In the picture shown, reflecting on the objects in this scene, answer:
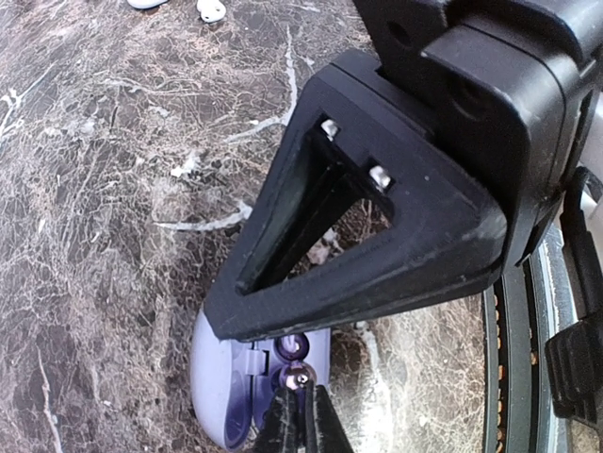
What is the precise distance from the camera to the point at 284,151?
8.8 cm

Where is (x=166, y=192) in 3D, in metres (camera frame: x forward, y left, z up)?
(0.163, 0.068, 0.019)

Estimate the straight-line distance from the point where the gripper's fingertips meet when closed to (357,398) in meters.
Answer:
0.060

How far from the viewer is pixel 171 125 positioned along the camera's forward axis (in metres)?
0.178

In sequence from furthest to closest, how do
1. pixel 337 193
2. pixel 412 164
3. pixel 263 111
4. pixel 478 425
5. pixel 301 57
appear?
pixel 301 57 > pixel 263 111 > pixel 478 425 > pixel 337 193 > pixel 412 164

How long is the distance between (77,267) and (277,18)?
0.232 m

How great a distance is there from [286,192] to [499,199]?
0.179 ft

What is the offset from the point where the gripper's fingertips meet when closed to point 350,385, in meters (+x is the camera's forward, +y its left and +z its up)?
(0.047, -0.025, -0.021)

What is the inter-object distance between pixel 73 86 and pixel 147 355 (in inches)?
7.61

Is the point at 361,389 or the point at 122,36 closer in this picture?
the point at 361,389

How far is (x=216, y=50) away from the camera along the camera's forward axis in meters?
0.205

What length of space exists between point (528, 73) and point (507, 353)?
18.2 centimetres

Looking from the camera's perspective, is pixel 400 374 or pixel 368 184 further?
pixel 400 374

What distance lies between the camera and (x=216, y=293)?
9.1 cm

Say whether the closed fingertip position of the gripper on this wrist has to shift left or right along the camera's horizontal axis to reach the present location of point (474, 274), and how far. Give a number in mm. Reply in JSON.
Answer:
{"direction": "right", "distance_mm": 41}

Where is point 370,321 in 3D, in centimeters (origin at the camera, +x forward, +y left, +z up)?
(15.2, -3.8, -4.6)

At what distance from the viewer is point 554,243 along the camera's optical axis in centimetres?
17.9

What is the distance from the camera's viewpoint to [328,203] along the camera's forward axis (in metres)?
0.101

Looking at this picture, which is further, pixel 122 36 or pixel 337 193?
pixel 122 36

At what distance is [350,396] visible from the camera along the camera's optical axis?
0.138m

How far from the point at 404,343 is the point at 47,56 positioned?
0.338 metres

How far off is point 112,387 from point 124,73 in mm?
200

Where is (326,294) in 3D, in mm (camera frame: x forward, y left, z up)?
(68, -7, -14)

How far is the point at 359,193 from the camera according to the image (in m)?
0.107

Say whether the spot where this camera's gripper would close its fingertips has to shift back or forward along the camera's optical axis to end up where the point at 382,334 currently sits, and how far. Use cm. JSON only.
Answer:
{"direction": "forward", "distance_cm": 5.8}

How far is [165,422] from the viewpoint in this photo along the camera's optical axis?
12.3 centimetres

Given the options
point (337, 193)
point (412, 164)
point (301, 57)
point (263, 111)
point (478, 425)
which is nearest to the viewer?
point (412, 164)
